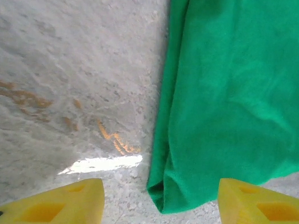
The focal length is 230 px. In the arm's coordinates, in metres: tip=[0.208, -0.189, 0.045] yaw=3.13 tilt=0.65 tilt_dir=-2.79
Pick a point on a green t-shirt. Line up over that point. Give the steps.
Green t-shirt: at (246, 72)
Where the gripper would land: (123, 160)
Error right in the picture ≈ 0.086 m
Error up in the picture ≈ 0.043 m
Picture right, in the arm's axes = (cos(yaw), sin(yaw)) = (cos(3.13), sin(3.13)) = (-1.000, 0.012)
Picture up, in the arm's axes = (-sin(yaw), cos(yaw)) = (-0.012, -1.000)
Move = error right × picture right + error up × picture up = 0.086 × (-1.000, 0.012) + 0.043 × (-0.012, -1.000) = (-0.087, -0.042) m
Target = tip + move = (0.208, -0.189) + (-0.087, -0.042) = (0.121, -0.231) m
Distance to move = √((-0.087)² + (-0.042)²) = 0.097 m
Lined up before moving (within 0.02 m)? 0.097 ≥ 0.02, so no
